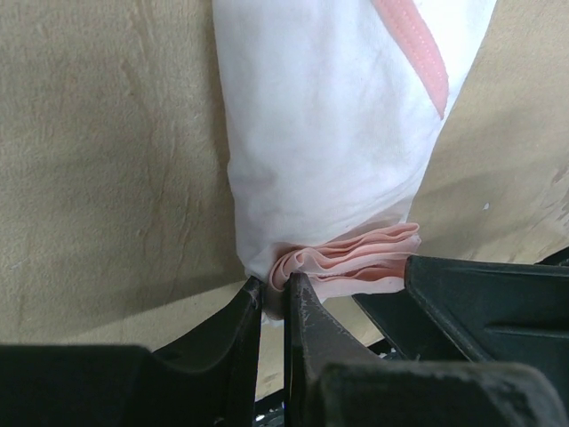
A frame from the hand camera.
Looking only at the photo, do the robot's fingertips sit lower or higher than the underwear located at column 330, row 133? lower
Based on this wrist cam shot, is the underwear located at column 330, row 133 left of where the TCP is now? no
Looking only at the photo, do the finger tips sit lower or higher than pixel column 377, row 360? higher
